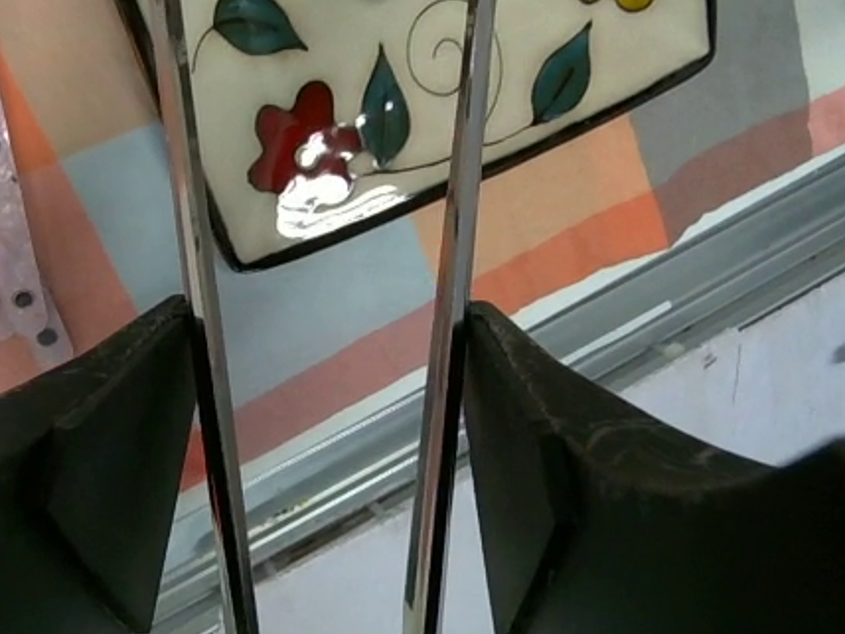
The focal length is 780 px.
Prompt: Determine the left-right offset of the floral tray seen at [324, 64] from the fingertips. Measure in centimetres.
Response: 0.6 cm left

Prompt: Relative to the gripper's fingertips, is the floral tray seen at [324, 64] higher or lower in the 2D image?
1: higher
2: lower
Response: 1: higher

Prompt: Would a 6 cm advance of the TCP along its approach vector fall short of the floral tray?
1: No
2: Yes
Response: 2: Yes

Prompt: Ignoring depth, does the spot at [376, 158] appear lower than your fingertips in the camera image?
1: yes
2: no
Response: 2: no

